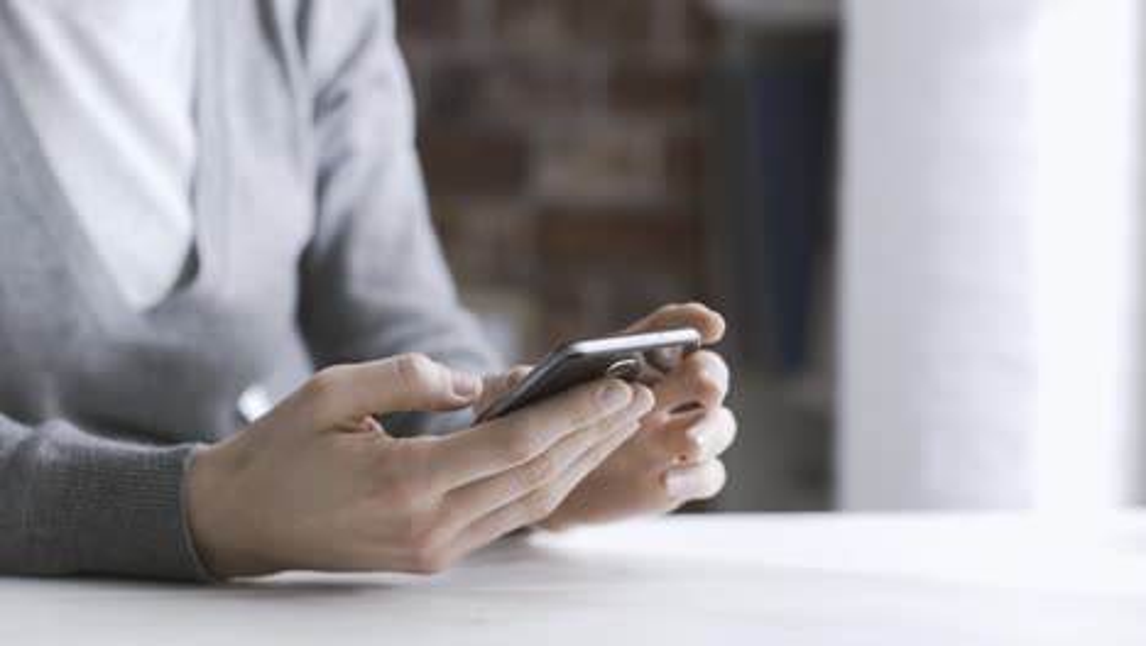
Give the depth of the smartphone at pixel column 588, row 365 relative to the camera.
Approximately 0.990m
